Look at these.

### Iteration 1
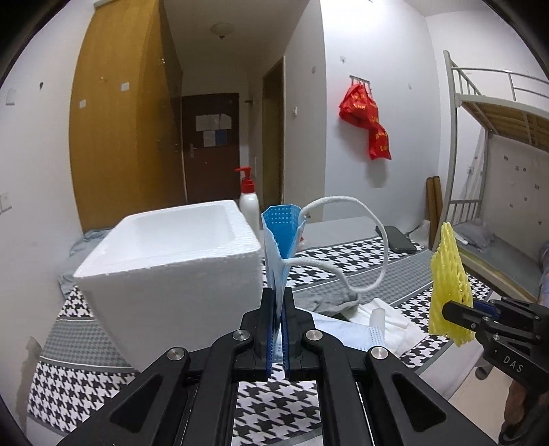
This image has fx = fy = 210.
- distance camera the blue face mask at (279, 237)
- 10.7cm
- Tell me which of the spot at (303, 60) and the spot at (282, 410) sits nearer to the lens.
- the spot at (282, 410)
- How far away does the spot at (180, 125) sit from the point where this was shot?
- 302.6cm
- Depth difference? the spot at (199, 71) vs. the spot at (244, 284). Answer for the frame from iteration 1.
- 255.0cm

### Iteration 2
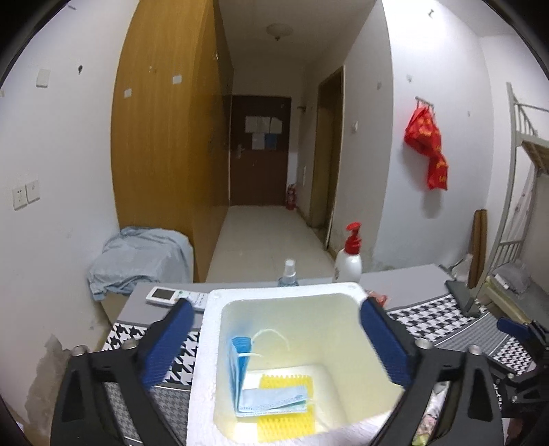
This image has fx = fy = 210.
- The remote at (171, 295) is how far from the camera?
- 40.6cm
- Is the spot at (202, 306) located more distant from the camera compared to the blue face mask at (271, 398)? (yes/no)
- yes
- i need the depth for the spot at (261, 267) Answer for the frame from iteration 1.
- 17.0cm
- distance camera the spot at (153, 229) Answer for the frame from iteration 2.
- 123.6cm
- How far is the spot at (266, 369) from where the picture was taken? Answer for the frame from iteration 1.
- 6.5cm
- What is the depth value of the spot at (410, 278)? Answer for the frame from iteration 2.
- 52.1cm
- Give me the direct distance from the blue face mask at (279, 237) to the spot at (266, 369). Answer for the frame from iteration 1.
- 6.3cm
